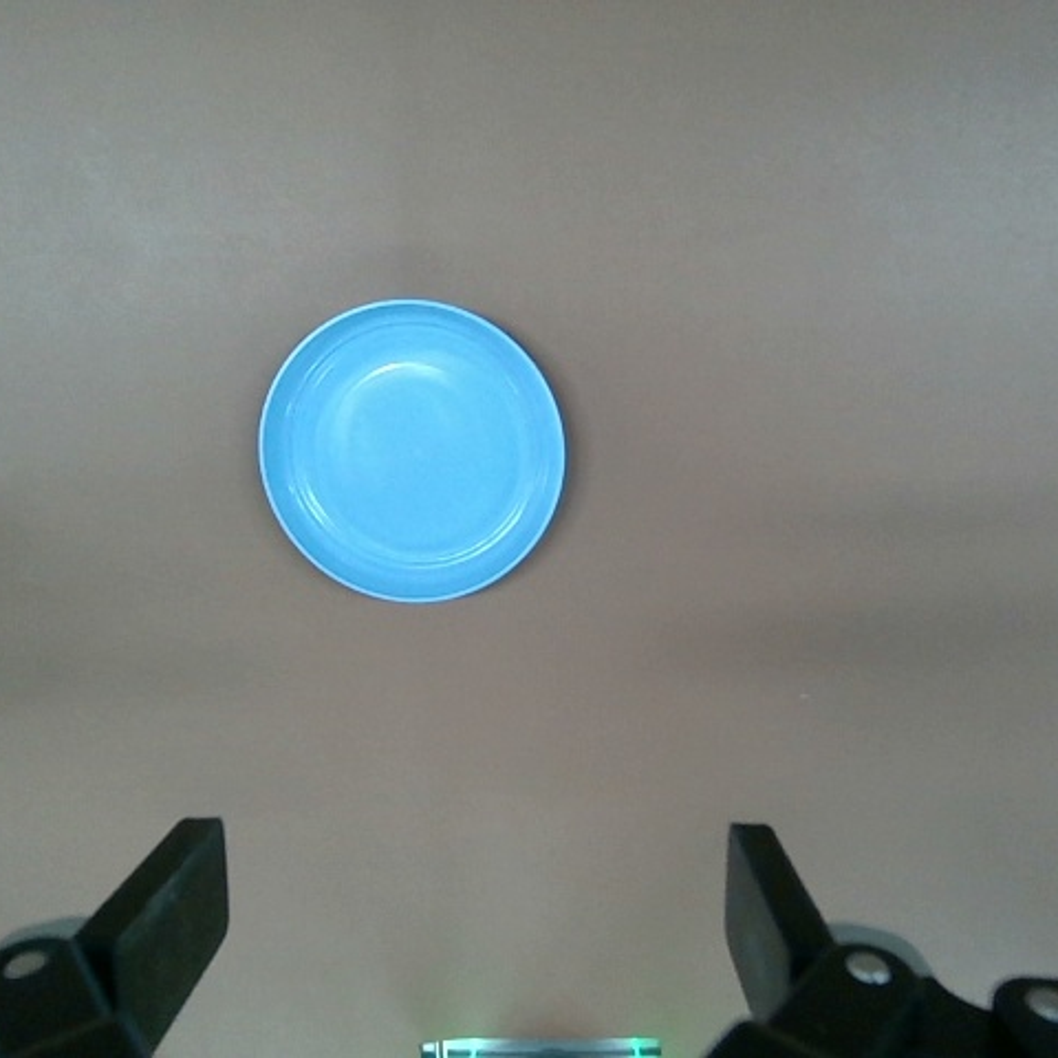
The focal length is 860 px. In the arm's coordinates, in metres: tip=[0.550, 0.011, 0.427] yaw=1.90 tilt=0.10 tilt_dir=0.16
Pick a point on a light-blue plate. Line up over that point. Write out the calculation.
Light-blue plate: pixel (411, 419)
Going straight down, the gripper lands at: (528, 492)
Offset right in the picture ≈ -0.077 m
Offset up in the picture ≈ 0.049 m
Picture right, in the arm's axes = (cos(yaw), sin(yaw)) = (cos(1.90), sin(1.90)) = (-0.323, 0.946)
Picture up, in the arm's axes = (-sin(yaw), cos(yaw)) = (-0.946, -0.323)
Move = offset right × picture right + offset up × picture up = -0.077 × (-0.323, 0.946) + 0.049 × (-0.946, -0.323) = (-0.021, -0.089) m
New position = tip + move = (0.550, 0.011) + (-0.021, -0.089) = (0.529, -0.078) m
Distance to move = √((-0.021)² + (-0.089)²) = 0.091 m
Lined up before moving (within 0.02 m)? 0.091 ≥ 0.02, so no
